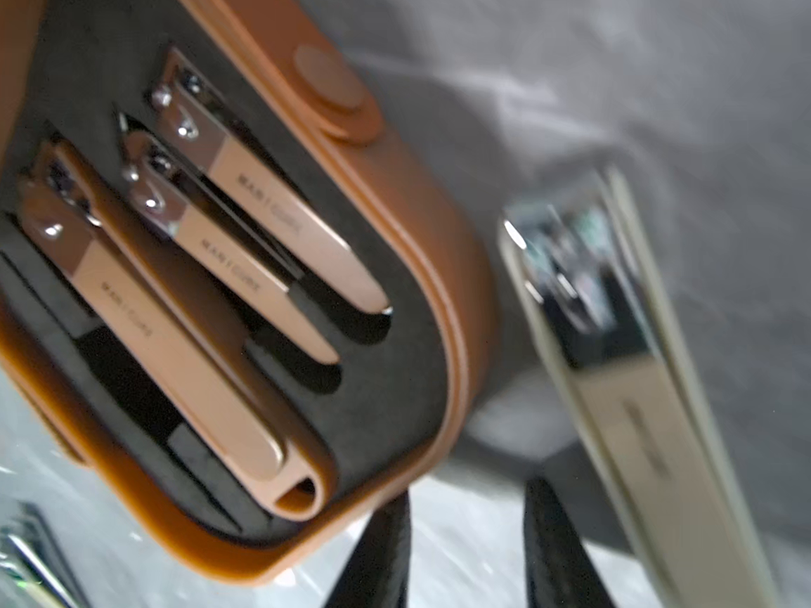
**Where do I need to move, side to side and up and down, to be pointing at the beige clipper at (634, 412)? [metres] No need to be exact. Format: JSON Count left and down as positive.**
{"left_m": -0.03, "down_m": -0.03}

**distance camera the beige clipper at (634, 412)
[metres] No need to be exact. Format: JSON**
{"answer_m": 0.07}

